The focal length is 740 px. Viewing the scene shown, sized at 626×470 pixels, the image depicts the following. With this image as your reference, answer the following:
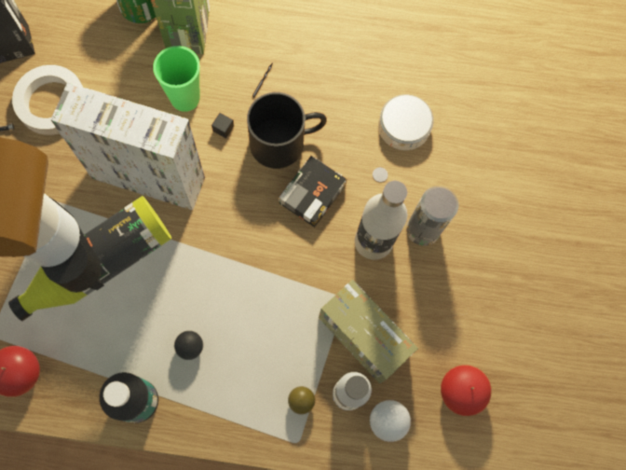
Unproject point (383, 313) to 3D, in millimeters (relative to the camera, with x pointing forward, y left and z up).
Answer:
(1044, -98, -110)

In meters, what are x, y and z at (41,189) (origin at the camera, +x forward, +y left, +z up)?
(0.701, 0.259, 0.043)

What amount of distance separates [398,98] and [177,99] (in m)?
0.35

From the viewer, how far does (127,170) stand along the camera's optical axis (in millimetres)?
1061

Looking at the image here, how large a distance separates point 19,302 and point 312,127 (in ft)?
1.70

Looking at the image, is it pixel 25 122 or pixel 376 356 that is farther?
pixel 25 122

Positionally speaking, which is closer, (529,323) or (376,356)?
(376,356)

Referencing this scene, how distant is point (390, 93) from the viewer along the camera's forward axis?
1.23m

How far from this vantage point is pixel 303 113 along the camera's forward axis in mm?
1108

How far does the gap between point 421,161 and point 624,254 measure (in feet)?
1.13

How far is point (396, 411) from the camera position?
1033 mm

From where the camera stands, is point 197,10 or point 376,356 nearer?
point 376,356

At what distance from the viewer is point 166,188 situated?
42.88 inches

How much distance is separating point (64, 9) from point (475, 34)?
0.70 meters

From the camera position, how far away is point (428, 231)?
108.1cm

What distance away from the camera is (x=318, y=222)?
115.5 centimetres

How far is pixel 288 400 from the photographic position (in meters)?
1.06

